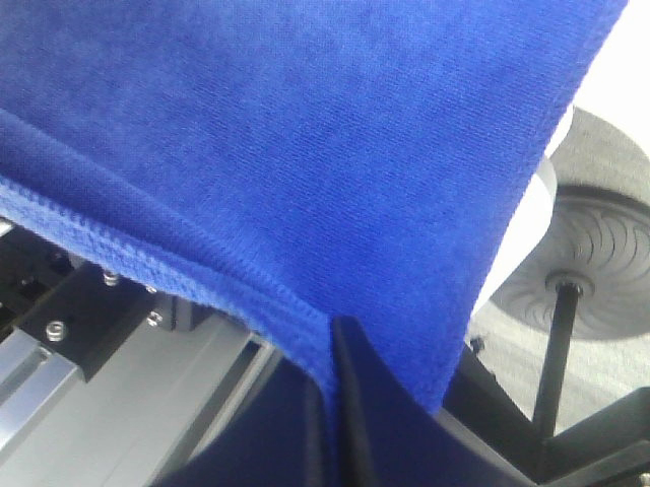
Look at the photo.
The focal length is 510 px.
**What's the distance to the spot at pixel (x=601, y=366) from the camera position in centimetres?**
Roughly 143.5 centimeters.

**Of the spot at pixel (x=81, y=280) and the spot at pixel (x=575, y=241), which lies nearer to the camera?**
The spot at pixel (x=81, y=280) is nearer the lens.

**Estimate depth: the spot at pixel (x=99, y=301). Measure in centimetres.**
30.3 centimeters from the camera.

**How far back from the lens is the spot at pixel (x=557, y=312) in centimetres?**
Maybe 121.1 centimeters.

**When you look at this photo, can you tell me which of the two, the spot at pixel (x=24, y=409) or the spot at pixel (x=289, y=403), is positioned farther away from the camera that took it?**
That would be the spot at pixel (x=24, y=409).

